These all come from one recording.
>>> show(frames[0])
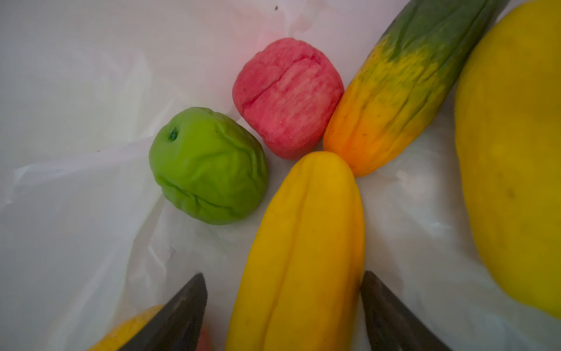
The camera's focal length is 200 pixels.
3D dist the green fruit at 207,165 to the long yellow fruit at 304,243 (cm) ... 6.9
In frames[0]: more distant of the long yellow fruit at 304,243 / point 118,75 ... point 118,75
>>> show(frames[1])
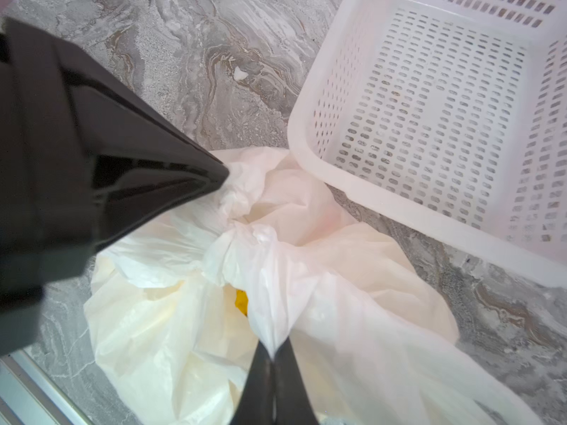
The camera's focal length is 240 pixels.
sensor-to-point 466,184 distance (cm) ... 27.6
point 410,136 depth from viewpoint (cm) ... 28.9
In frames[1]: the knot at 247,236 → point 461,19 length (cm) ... 41.4
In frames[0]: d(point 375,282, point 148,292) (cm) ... 18.8
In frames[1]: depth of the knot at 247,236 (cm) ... 11.0
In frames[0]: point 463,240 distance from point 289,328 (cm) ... 9.3
